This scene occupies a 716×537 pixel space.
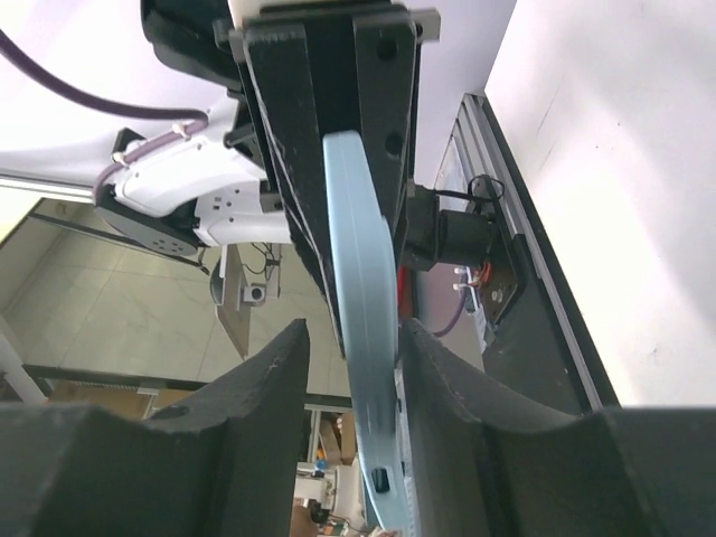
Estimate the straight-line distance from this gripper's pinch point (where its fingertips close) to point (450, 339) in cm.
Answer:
50.5

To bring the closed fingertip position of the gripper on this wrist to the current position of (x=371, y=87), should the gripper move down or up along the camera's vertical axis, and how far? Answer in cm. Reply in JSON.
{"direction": "up", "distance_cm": 8.3}

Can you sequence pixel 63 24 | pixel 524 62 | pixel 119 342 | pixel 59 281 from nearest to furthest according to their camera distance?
pixel 524 62 → pixel 63 24 → pixel 119 342 → pixel 59 281

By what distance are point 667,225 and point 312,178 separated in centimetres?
22.4

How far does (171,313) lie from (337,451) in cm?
143.2

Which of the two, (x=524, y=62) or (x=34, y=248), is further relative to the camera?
(x=34, y=248)

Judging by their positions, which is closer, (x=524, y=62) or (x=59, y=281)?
(x=524, y=62)

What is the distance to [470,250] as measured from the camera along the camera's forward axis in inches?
19.15

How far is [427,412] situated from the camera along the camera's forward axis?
0.091 metres

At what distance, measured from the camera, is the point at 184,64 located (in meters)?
0.248

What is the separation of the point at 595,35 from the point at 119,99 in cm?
68.3

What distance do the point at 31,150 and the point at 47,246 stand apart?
10.022 ft

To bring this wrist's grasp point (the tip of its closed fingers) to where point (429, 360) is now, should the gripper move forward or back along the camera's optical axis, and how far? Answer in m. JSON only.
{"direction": "back", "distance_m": 0.047}

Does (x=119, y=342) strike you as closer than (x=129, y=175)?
No

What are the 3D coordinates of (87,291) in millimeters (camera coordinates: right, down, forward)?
(-1892, 118, 3016)

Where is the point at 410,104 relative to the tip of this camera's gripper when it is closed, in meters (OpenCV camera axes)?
(0.020, -0.080, 0.010)

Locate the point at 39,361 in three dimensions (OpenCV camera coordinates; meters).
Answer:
(-1.968, 0.538, 2.659)

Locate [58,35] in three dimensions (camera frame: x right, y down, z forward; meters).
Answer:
(-0.434, -0.346, 0.625)

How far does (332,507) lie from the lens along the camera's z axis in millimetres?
976

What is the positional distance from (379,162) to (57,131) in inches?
32.14

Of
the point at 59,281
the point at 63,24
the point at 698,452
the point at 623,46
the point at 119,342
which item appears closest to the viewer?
the point at 698,452

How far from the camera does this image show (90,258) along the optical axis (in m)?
3.208

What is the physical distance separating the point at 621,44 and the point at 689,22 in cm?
6.4

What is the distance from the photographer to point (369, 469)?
14.4cm

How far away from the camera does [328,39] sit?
0.147 metres

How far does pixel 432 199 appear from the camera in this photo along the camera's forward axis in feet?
1.566

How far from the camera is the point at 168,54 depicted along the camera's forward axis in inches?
9.48
